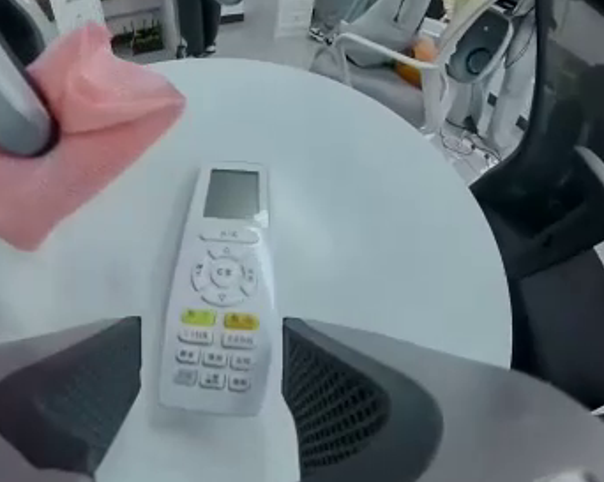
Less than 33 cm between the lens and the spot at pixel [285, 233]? Yep
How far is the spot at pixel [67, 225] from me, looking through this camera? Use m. 0.138 m
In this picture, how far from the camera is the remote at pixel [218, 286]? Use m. 0.132 m
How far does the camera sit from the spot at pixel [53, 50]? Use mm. 58 mm
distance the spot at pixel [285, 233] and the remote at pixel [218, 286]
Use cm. 6.0 cm
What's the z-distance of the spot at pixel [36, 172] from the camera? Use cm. 6.7 cm
